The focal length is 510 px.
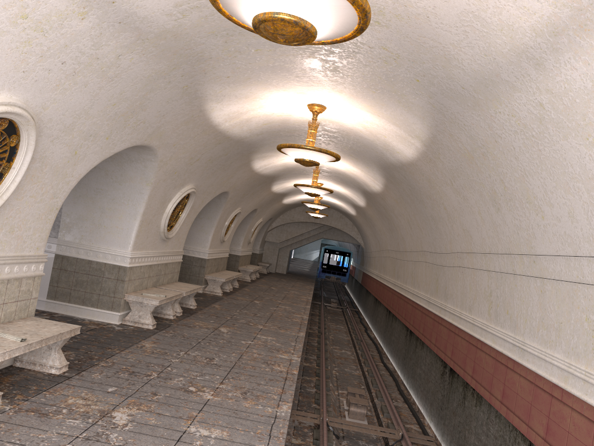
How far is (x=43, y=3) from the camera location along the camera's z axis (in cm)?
372

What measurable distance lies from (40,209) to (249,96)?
3.21 metres

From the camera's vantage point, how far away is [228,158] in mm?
10583

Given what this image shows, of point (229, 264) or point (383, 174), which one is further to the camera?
point (229, 264)

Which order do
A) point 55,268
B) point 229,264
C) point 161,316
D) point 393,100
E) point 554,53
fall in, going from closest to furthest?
point 554,53 < point 393,100 < point 55,268 < point 161,316 < point 229,264

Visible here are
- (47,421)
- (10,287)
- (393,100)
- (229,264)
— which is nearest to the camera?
(47,421)

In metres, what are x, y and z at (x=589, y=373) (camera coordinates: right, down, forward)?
(2.47, 1.27, 4.35)

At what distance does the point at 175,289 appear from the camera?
10.5 metres

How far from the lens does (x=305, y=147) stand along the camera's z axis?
7.48 metres

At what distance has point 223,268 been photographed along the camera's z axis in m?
17.4

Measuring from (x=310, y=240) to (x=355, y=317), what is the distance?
7089 mm

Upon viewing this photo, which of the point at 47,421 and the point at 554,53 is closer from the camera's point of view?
the point at 554,53

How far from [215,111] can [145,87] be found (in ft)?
6.28

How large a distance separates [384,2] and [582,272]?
289 cm

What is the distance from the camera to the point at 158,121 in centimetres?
680

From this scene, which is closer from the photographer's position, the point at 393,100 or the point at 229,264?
the point at 393,100

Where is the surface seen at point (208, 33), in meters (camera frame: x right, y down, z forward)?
(-0.89, -1.90, 5.18)

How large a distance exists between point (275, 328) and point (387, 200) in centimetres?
453

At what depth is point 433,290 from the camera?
10565 mm

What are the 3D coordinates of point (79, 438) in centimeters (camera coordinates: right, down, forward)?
(-177, 174, 418)

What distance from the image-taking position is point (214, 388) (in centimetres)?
608

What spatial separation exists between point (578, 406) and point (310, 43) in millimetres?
3787

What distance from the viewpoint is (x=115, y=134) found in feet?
20.4
